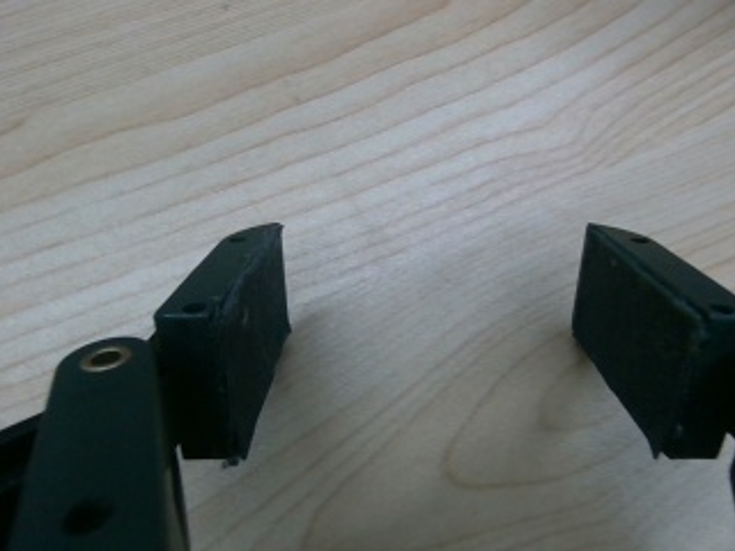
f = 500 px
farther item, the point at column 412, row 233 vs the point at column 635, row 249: point at column 412, row 233
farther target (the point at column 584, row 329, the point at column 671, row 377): point at column 584, row 329
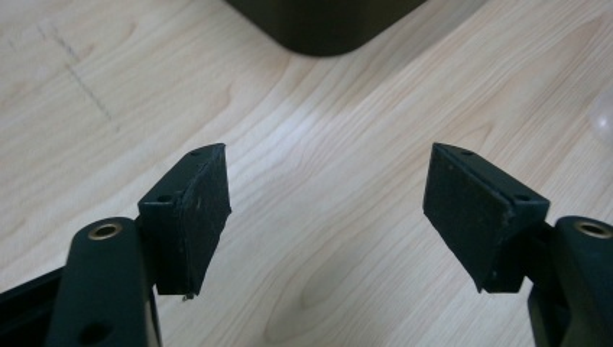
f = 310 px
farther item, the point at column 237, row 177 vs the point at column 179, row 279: point at column 237, row 177
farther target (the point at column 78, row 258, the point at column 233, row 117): point at column 233, row 117
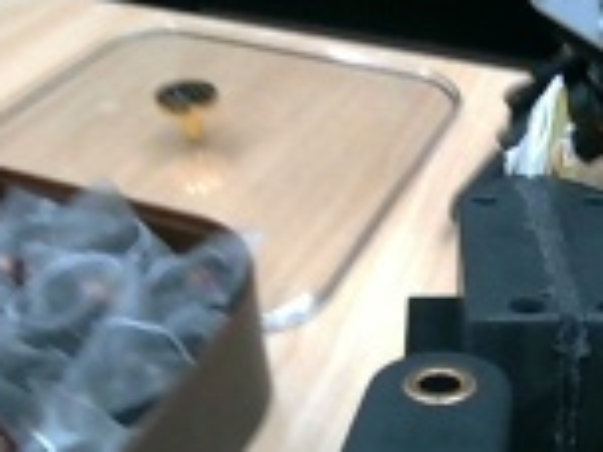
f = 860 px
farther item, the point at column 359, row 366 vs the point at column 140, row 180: point at column 140, row 180
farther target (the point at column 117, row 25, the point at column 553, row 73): point at column 117, row 25
